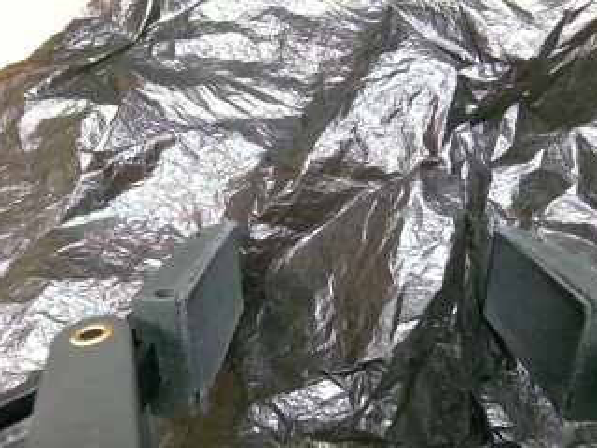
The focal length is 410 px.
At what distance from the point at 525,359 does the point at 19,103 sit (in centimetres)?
16.9

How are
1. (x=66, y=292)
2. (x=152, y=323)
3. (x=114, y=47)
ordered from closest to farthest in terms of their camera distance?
(x=152, y=323)
(x=66, y=292)
(x=114, y=47)

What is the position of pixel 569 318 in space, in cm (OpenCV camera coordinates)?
(4.1, 1.4, 5.7)

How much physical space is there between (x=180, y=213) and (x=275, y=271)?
0.03m

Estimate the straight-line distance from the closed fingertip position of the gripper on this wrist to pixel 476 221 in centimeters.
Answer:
3.1

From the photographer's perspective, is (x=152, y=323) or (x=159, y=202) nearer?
(x=152, y=323)

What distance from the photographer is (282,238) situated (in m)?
0.11

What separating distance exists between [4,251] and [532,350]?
132mm

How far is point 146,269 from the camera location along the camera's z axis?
11.3 cm

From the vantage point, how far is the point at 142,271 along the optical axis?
0.369 feet

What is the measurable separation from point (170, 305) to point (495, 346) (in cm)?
6.9

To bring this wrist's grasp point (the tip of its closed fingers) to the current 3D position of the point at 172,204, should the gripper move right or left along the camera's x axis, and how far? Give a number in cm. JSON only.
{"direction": "left", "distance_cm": 5.4}

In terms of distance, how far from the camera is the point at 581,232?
0.09 meters

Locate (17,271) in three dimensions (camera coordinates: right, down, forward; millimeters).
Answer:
(-75, 13, 114)

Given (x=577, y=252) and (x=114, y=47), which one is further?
(x=114, y=47)

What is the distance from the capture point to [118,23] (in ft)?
0.56

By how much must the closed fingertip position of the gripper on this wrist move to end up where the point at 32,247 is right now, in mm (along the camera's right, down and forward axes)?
(-91, 0, 7)

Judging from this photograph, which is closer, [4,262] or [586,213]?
[586,213]

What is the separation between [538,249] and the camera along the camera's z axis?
6.9cm

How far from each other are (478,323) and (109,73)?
14.7 centimetres

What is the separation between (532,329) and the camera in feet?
0.22

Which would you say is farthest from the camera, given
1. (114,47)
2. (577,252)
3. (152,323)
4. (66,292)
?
(114,47)

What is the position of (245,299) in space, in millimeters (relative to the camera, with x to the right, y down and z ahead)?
(-12, 18, 97)

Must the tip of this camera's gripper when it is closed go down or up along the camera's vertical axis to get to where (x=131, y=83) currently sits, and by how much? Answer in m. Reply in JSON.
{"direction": "up", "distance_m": 0.055}

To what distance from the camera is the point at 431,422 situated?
0.294ft

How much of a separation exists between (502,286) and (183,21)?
0.15 metres

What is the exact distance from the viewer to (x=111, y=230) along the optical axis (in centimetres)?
12.0
